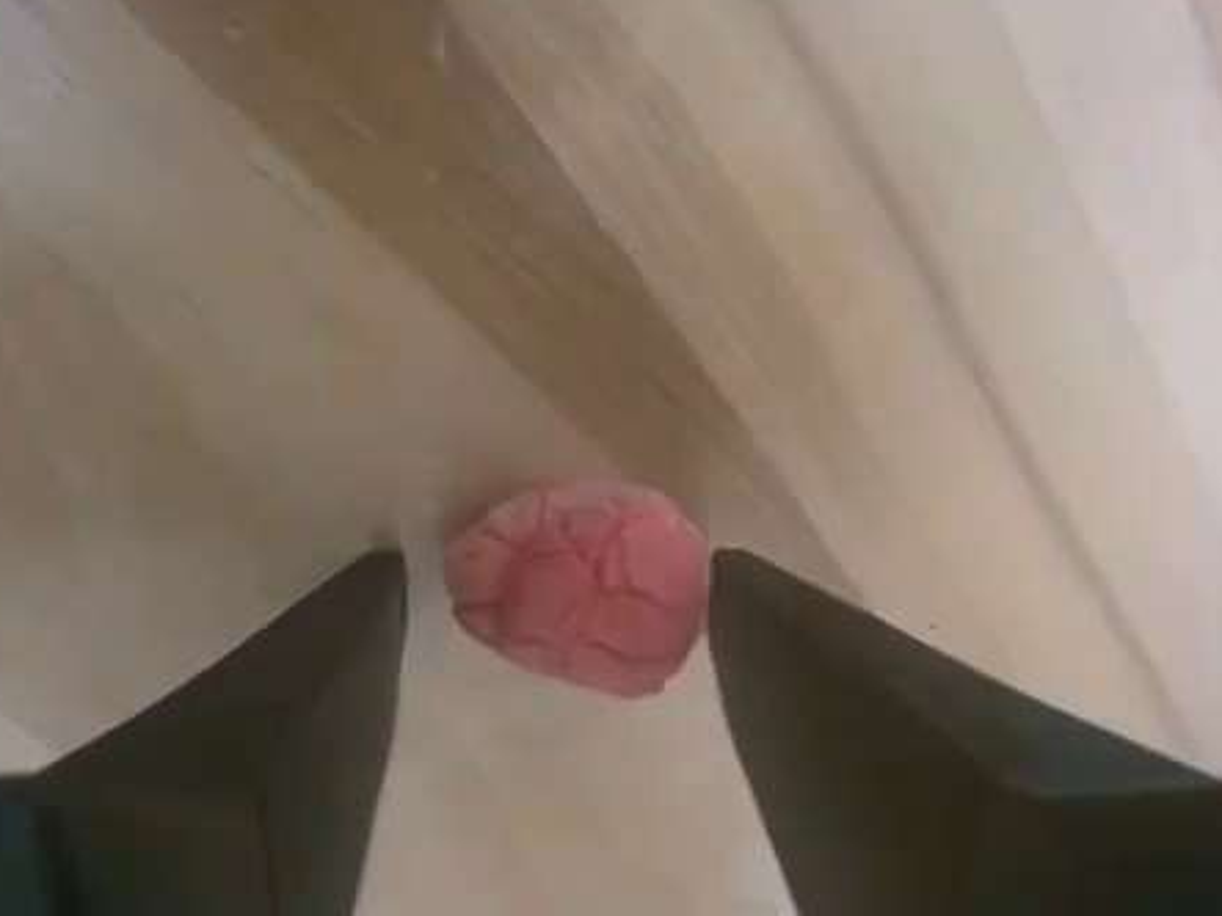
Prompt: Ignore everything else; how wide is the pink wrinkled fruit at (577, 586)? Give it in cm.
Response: 3 centimeters

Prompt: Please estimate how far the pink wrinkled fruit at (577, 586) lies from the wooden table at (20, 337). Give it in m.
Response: 0.06 meters

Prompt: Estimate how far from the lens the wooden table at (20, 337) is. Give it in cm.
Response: 9 centimeters

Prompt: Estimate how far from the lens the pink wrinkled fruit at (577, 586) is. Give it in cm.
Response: 9 centimeters

